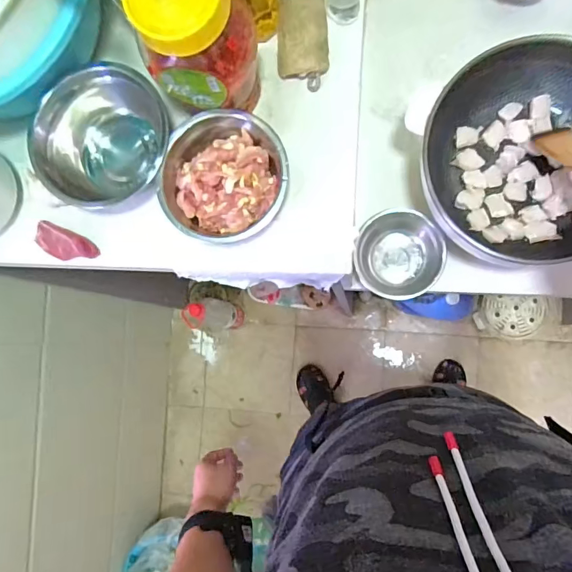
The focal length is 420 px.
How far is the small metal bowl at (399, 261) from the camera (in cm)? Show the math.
Endpoints: (353, 255), (446, 255)
Real size ≈ 13.8 cm
Size in pixels = 446 - 353 = 93 px
Depth = focal length × real size / size in pixels = 420 × 13.8 / 93 = 62.3 cm
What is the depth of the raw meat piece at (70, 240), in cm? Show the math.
Endpoints: (36, 230), (98, 257)
Real size ≈ 8.5 cm
Size in pixels = √((98 - 36)² + (257 - 230)²) = 68 px
Depth = focal length × real size / size in pixels = 420 × 8.5 / 68 = 52.5 cm
